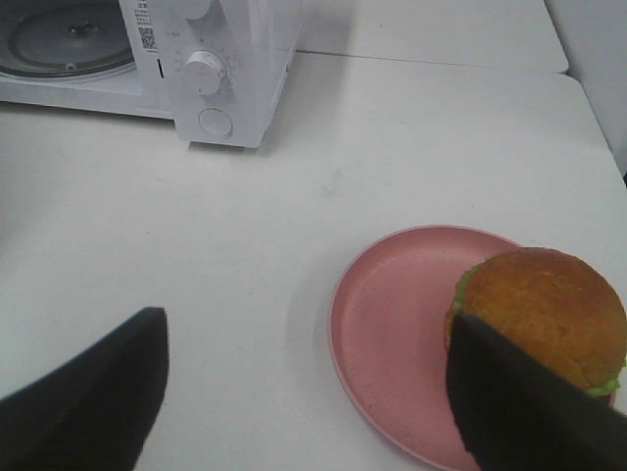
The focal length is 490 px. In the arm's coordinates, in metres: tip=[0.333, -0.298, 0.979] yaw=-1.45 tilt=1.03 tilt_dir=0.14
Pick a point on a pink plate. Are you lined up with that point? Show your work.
Pink plate: pixel (393, 298)
Where the gripper would land if lowered straight down: below the image
Gap right in the image ≈ 0.066 m
Gap up in the image ≈ 0.146 m
Image right, in the arm's axes = (cos(yaw), sin(yaw)) = (cos(-1.45), sin(-1.45)) = (0.121, -0.993)
Image up, in the arm's axes = (-sin(yaw), cos(yaw)) = (0.993, 0.121)
Move = gap right × image right + gap up × image up = 0.066 × (0.121, -0.993) + 0.146 × (0.993, 0.121) = (0.153, -0.048) m
Goal = tip + move = (0.333, -0.298) + (0.153, -0.048) = (0.486, -0.346) m
Length of the move = √(0.153² + (-0.048)²) = 0.160 m
Lined up (within 0.02 m)? 0.160 ≥ 0.02, so no
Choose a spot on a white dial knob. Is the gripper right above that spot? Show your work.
White dial knob: pixel (203, 69)
Where the gripper would land if lowered straight down: below the image
Gap right in the image ≈ -0.100 m
Gap up in the image ≈ 0.336 m
Image right, in the arm's axes = (cos(yaw), sin(yaw)) = (cos(-1.45), sin(-1.45)) = (0.121, -0.993)
Image up, in the arm's axes = (-sin(yaw), cos(yaw)) = (0.993, 0.121)
Move = gap right × image right + gap up × image up = -0.100 × (0.121, -0.993) + 0.336 × (0.993, 0.121) = (0.322, 0.140) m
Goal = tip + move = (0.333, -0.298) + (0.322, 0.140) = (0.655, -0.158) m
Length of the move = √(0.322² + 0.140²) = 0.351 m
Lined up (within 0.02 m)? 0.351 ≥ 0.02, so no
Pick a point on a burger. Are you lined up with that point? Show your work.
Burger: pixel (541, 296)
Where the gripper would land if lowered straight down: below the image
Gap right in the image ≈ 0.140 m
Gap up in the image ≈ 0.098 m
Image right, in the arm's axes = (cos(yaw), sin(yaw)) = (cos(-1.45), sin(-1.45)) = (0.121, -0.993)
Image up, in the arm's axes = (-sin(yaw), cos(yaw)) = (0.993, 0.121)
Move = gap right × image right + gap up × image up = 0.140 × (0.121, -0.993) + 0.098 × (0.993, 0.121) = (0.114, -0.127) m
Goal = tip + move = (0.333, -0.298) + (0.114, -0.127) = (0.447, -0.425) m
Length of the move = √(0.114² + (-0.127)²) = 0.171 m
Lined up (within 0.02 m)? 0.171 ≥ 0.02, so no
